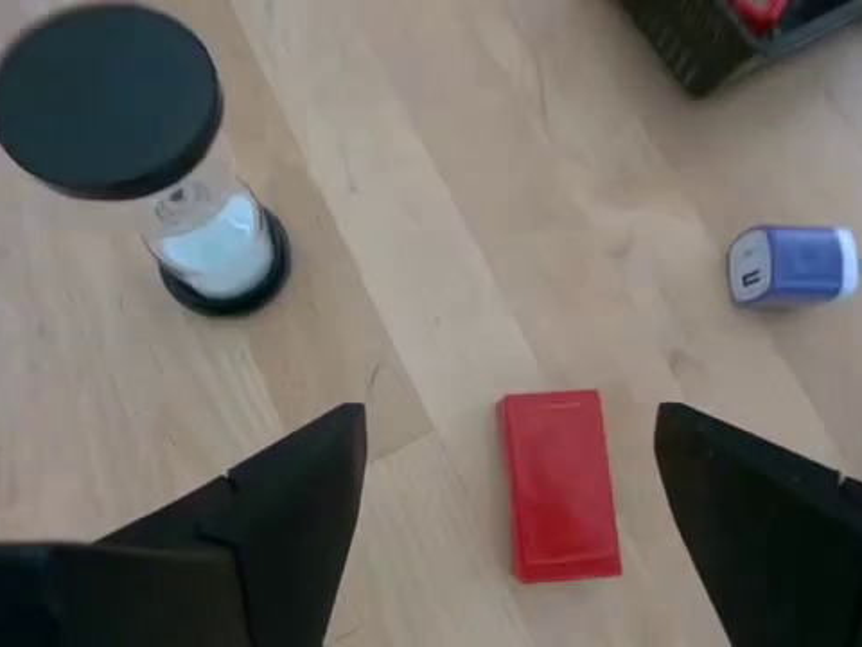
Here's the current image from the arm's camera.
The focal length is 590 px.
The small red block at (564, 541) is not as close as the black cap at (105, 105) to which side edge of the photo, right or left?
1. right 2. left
2.
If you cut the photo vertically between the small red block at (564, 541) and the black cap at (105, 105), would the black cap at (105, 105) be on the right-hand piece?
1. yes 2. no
2.
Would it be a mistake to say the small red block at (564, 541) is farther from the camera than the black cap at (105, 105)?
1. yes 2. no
2.
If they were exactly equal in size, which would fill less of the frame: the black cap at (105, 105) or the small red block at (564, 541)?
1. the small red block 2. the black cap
1.
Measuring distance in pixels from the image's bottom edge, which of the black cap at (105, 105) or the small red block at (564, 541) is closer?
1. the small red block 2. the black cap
1.
